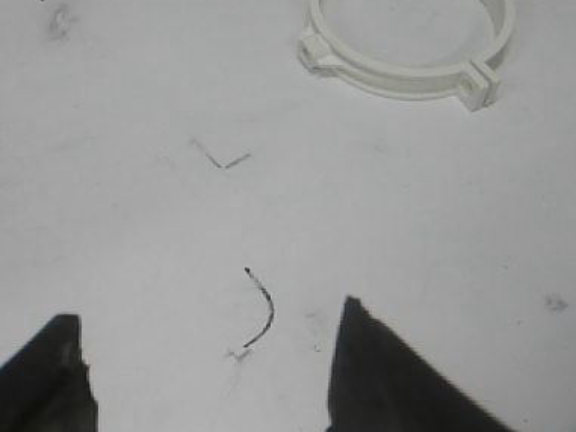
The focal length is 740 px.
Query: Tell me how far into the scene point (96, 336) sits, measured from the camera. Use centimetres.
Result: 34.8 centimeters
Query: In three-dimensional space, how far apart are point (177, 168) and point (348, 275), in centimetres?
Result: 10.9 centimeters
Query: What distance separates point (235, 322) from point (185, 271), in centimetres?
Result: 3.7 centimeters
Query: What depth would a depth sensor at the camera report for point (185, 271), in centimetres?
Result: 36.8 centimeters
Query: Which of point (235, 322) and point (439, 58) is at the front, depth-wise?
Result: Point (235, 322)
